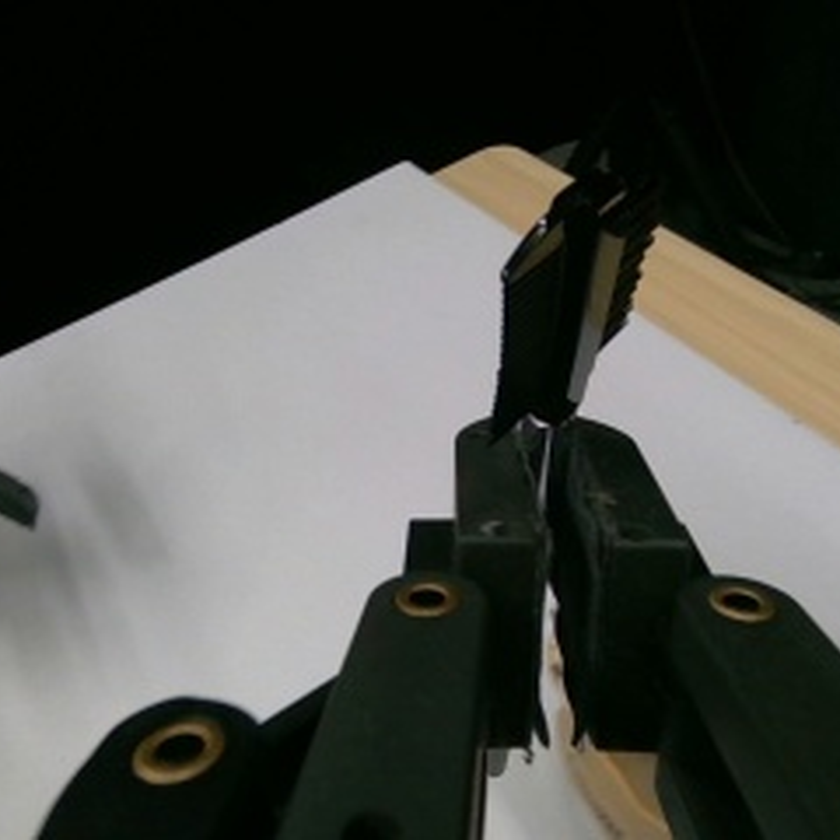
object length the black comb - 1.2 inches
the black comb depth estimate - 3.3 inches
